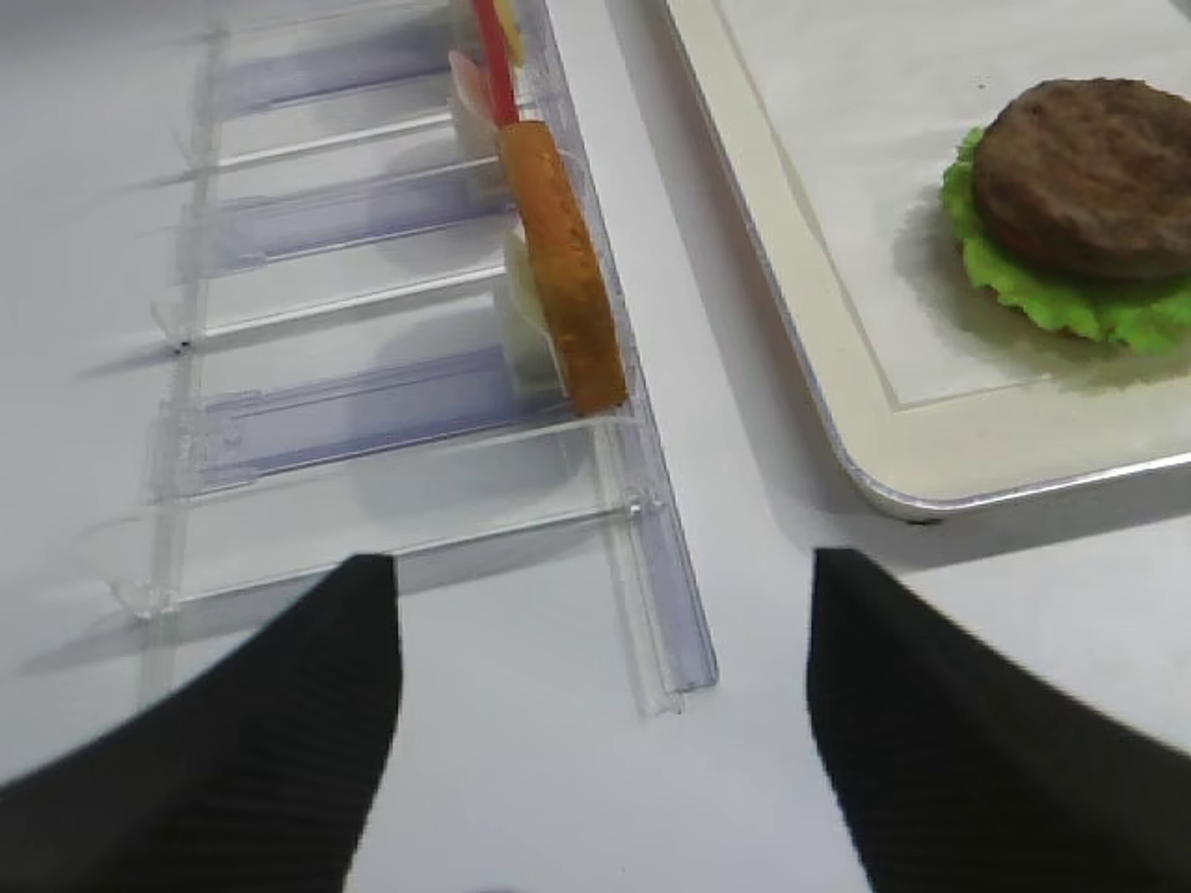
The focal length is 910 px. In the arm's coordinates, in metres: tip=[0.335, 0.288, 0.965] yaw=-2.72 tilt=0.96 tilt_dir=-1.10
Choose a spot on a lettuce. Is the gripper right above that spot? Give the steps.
Lettuce: at (1143, 317)
Going straight down, the gripper lands at: (646, 839)
Error right in the picture ≈ 0.189 m
Error up in the picture ≈ 0.165 m
Picture right, in the arm's axes = (cos(yaw), sin(yaw)) = (cos(-2.72), sin(-2.72)) = (-0.912, -0.409)
Picture up, in the arm's axes = (-sin(yaw), cos(yaw)) = (0.409, -0.912)
Move = error right · picture right + error up · picture up = 0.189 · (-0.912, -0.409) + 0.165 · (0.409, -0.912) = (-0.105, -0.228) m
New position = tip + move = (0.335, 0.288) + (-0.105, -0.228) = (0.230, 0.060) m
Length of the move = √((-0.105)² + (-0.228)²) = 0.251 m
Lined up (within 0.02 m)? 0.251 ≥ 0.02, so no
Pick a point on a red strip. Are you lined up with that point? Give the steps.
Red strip: at (497, 82)
Going straight down, the gripper lands at: (646, 839)
Error right in the picture ≈ -0.047 m
Error up in the picture ≈ 0.270 m
Picture right, in the arm's axes = (cos(yaw), sin(yaw)) = (cos(-2.72), sin(-2.72)) = (-0.912, -0.409)
Picture up, in the arm's axes = (-sin(yaw), cos(yaw)) = (0.409, -0.912)
Move = error right · picture right + error up · picture up = -0.047 · (-0.912, -0.409) + 0.270 · (0.409, -0.912) = (0.153, -0.227) m
New position = tip + move = (0.335, 0.288) + (0.153, -0.227) = (0.488, 0.061) m
Length of the move = √(0.153² + (-0.227)²) = 0.274 m
Lined up (within 0.02 m)? 0.274 ≥ 0.02, so no
